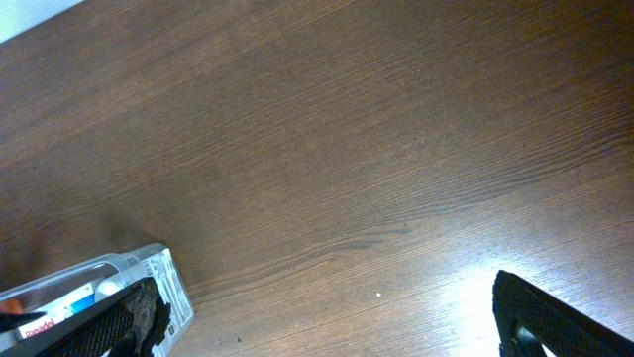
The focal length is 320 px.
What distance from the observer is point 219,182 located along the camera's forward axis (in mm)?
400

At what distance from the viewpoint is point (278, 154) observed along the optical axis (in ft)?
1.283

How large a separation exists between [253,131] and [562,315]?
36.0 cm

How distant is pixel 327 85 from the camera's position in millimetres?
382

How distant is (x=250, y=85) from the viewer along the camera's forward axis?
390mm

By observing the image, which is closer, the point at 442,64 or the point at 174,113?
the point at 442,64

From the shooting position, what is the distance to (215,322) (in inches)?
16.13

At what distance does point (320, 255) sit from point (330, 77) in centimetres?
21.3

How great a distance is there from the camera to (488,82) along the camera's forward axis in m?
0.365

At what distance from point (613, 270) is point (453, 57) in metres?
0.303

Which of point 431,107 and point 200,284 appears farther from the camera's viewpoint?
point 200,284

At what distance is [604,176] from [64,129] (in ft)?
2.158

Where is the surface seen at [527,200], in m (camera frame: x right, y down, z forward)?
(0.245, 0.027, 0.367)

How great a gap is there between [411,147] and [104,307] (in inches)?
13.78

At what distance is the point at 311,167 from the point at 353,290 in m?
0.158

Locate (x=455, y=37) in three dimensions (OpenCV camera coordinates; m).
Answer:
(0.162, -0.160, 0.366)

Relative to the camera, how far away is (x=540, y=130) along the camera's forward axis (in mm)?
362

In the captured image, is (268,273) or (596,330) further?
(268,273)

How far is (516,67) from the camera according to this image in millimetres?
361

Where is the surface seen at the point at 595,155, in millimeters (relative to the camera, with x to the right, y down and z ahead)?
(317, -25, 357)

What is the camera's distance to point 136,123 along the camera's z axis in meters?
0.406
